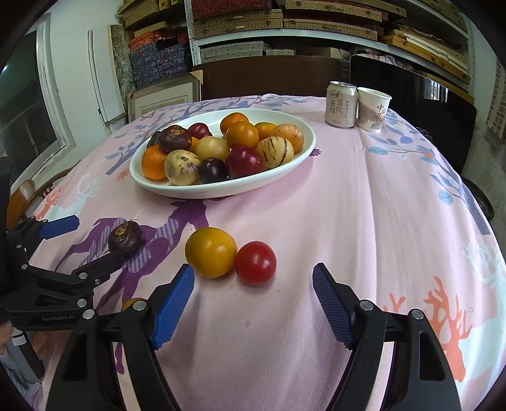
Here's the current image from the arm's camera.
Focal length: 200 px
Input: If you stuck a marker halfway between the small red tomato located at (255,259) and the paper cup located at (373,101), which side of the marker would the small red tomato located at (255,259) be on, right or left?
Output: left
Input: In a nearest-first ordering of the paper cup located at (373,101) and the dark fruit located at (243,162) by distance from the camera, would placing the dark fruit located at (243,162) first be correct or wrong?
Output: correct
Input: If you cut the photo in half but wanted to keep the paper cup located at (373,101), which half would you keep, right or left?
Output: right
Input: If someone denied that the small red tomato located at (255,259) is nearer the camera than the paper cup located at (373,101), would they be wrong or right?
Output: wrong
Input: By the rule that equal-sized things look smaller with distance, which of two equal-sized objects at these positions would seem largest, the orange fruit located at (234,117) or the dark fruit located at (243,162)?
Output: the dark fruit
